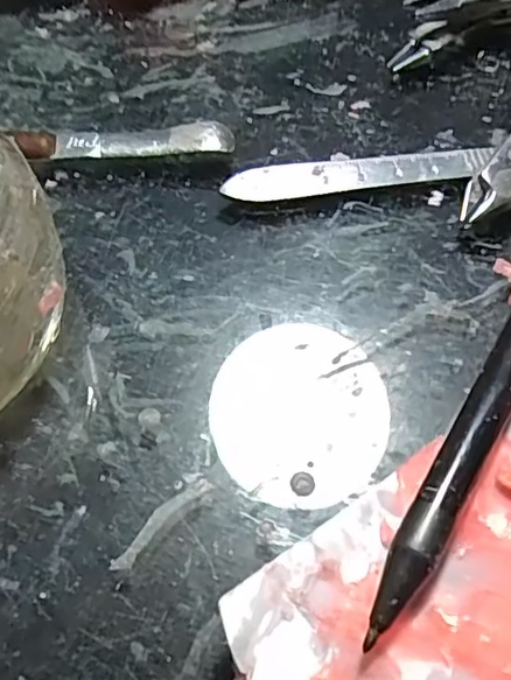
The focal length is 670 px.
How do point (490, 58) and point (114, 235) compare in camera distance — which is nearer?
point (114, 235)

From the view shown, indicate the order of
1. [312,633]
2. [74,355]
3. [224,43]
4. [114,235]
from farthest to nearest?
[224,43]
[114,235]
[74,355]
[312,633]

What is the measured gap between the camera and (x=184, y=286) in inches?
6.61

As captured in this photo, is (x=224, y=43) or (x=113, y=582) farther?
(x=224, y=43)

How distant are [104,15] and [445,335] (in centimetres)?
15.9

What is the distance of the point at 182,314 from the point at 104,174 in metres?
0.051

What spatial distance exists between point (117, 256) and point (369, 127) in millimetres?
86

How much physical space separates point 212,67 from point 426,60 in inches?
2.67

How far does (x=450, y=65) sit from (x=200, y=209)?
0.328ft

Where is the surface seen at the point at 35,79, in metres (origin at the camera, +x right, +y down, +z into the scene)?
(-0.069, -0.082, 0.209)

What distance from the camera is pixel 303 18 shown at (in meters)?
0.228

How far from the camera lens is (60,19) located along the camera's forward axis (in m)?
0.223

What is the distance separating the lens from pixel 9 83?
208mm

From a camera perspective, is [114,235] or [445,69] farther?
[445,69]

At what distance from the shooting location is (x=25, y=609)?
0.128 metres

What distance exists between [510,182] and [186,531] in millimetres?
118

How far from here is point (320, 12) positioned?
0.231 m

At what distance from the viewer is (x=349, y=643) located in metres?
0.121

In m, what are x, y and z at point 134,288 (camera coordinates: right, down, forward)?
(-0.030, -0.013, 0.167)

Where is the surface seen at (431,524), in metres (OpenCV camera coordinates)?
(0.032, 0.034, 0.124)

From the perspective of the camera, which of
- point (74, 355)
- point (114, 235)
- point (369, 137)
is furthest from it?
point (369, 137)

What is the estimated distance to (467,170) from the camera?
7.29 inches

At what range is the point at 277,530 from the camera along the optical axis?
135mm
